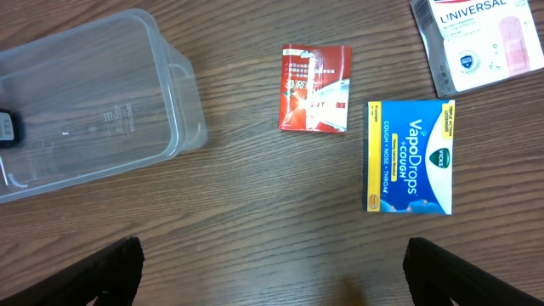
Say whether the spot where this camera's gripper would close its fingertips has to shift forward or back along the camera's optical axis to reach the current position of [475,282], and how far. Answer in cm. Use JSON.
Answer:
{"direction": "back", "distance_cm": 3.2}

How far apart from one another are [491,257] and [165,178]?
0.38 metres

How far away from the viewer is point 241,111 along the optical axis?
32.5 cm

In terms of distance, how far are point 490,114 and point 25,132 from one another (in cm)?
57.0

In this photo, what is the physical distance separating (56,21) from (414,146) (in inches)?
18.16

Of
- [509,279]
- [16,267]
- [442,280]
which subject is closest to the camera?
[442,280]

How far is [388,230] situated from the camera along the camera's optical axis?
0.30 metres

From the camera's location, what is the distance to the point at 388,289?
1.009 feet

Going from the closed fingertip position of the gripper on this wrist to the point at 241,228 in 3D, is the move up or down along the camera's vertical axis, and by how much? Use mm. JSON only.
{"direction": "down", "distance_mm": 57}

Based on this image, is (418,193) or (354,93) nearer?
(418,193)

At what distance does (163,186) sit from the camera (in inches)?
13.52

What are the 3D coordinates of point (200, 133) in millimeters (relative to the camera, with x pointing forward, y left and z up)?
(308, 78, 20)

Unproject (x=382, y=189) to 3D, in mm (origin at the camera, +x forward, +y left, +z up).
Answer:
(278, -114, -38)

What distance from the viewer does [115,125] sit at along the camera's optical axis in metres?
0.35

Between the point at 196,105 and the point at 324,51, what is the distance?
15.2cm

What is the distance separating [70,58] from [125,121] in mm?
100

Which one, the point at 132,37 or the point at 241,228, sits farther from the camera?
the point at 241,228

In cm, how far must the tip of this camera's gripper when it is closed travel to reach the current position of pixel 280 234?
23.7

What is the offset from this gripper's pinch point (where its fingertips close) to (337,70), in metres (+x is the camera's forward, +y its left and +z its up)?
(0.182, -0.068, 0.117)

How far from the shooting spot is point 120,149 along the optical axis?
13.79 inches

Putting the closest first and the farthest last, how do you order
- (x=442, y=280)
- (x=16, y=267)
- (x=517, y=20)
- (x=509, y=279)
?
(x=442, y=280) → (x=517, y=20) → (x=509, y=279) → (x=16, y=267)

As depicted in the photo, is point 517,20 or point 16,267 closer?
point 517,20

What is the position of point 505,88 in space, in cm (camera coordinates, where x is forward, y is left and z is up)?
(28.2, -24.3, 6.5)

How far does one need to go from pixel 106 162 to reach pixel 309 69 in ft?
0.92

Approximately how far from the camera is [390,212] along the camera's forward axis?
30.6 cm

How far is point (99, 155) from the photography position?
0.35 m

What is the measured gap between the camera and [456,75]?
0.836 feet
